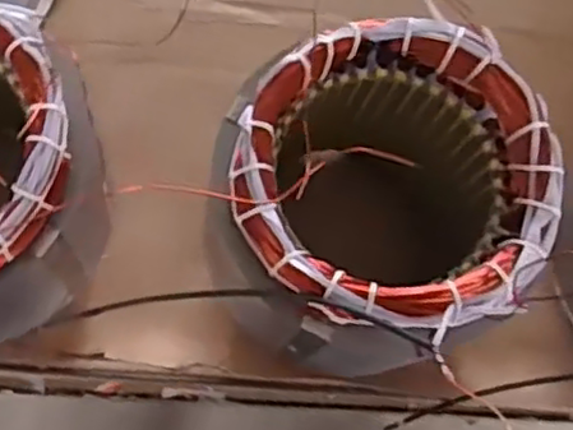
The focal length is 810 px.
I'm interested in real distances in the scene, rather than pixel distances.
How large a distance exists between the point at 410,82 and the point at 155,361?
21.3 cm

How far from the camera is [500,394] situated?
0.452m

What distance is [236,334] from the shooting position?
480 mm

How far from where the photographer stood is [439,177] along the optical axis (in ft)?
1.646

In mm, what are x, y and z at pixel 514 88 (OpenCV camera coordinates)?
(99, -56, 359)

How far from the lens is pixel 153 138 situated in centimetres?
51.9

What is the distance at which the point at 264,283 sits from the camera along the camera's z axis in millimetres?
355

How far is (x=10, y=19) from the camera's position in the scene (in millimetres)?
346

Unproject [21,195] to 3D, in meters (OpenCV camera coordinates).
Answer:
(-0.110, -0.008, 0.329)

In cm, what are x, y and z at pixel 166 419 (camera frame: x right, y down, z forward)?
(-18.5, 30.8, 125.9)

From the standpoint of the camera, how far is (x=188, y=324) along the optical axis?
48.2cm

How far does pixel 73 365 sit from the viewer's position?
46.1cm

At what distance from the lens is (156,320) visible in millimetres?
481

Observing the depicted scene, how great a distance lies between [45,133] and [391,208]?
10.12 inches

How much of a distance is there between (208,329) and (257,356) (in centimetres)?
3.3

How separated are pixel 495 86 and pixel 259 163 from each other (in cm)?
11.1

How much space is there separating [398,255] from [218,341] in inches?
5.15
